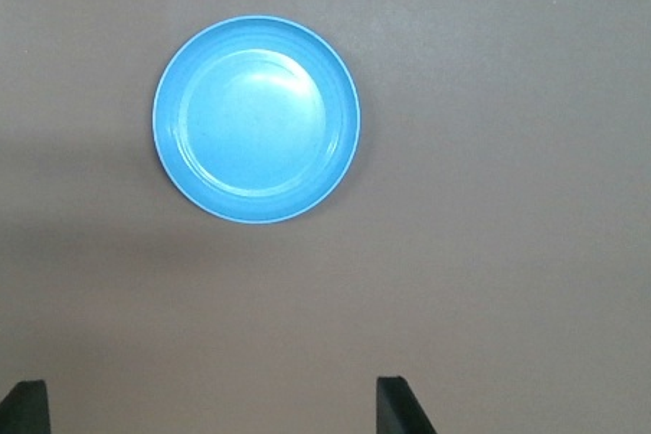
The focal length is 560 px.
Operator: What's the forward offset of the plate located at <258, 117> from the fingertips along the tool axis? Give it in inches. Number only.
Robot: 15.5
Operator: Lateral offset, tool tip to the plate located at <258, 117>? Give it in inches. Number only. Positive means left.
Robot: -0.9
